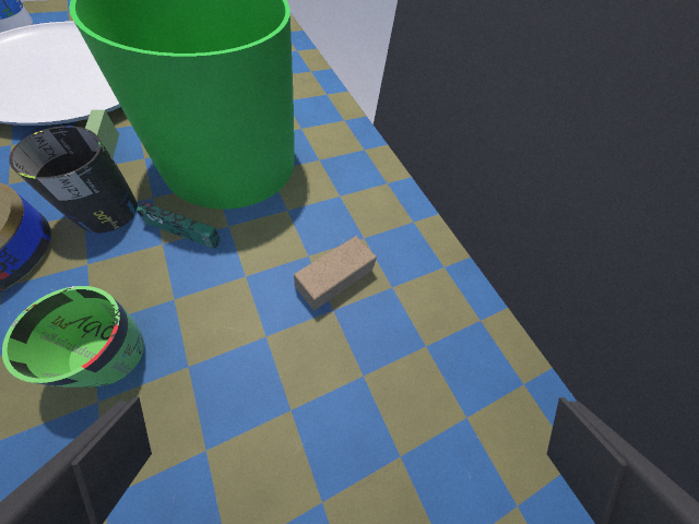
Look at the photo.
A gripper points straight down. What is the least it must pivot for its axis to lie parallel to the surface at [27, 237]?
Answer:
0 degrees.
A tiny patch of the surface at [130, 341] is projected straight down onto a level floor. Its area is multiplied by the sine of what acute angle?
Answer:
7 degrees.
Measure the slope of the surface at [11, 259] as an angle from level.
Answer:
90 degrees.
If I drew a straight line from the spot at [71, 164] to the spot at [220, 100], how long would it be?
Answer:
140 millimeters.
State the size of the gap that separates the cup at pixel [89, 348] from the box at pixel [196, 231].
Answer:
69 millimeters.
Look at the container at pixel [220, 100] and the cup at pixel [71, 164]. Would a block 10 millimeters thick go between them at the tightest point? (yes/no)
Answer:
Yes.
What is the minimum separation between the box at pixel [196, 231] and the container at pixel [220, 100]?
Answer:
23 millimeters.
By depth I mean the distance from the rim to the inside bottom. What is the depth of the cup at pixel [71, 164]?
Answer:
56 millimeters.
